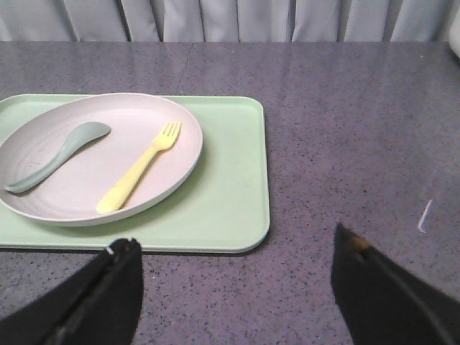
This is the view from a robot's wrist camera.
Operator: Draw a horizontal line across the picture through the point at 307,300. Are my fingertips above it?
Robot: Yes.
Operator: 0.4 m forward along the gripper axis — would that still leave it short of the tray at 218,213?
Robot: no
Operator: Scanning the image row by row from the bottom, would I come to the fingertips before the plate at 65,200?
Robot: Yes.
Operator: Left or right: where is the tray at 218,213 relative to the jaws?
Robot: I'd say left.
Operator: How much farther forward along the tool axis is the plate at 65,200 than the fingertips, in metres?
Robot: Roughly 0.236 m ahead of the tips.
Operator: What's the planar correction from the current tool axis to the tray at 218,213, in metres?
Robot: Go 0.014 m left and 0.101 m down.
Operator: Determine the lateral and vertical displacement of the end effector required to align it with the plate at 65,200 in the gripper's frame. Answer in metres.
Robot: Move 0.175 m left and 0.096 m down.
